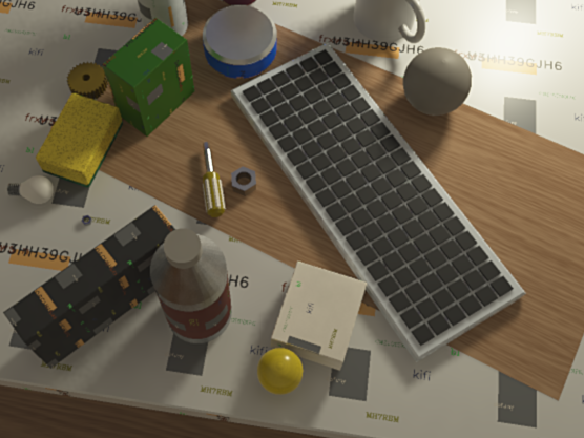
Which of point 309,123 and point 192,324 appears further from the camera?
point 309,123

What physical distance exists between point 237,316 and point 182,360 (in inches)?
2.74

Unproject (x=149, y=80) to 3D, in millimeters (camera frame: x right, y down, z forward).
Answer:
(-145, -142, 775)

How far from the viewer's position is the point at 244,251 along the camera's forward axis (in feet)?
2.599

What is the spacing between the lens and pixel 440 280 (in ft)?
2.527

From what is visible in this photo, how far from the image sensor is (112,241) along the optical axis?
27.25 inches

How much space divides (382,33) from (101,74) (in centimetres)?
32.8

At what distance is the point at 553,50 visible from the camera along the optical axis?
35.87 inches

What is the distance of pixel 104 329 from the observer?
753 mm

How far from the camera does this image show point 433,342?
74.3cm

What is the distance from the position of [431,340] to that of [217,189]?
0.865ft

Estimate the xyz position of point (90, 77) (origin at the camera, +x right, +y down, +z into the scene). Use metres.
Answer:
(-0.229, -0.161, 0.859)

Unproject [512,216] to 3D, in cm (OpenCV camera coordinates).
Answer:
(23.0, -0.2, 81.8)

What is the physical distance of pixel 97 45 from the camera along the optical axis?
89.8 cm

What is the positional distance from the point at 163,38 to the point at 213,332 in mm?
306

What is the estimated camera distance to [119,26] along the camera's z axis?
910 mm

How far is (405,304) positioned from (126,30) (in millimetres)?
462

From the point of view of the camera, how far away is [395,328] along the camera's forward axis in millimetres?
752

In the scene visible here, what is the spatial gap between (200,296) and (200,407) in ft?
0.461
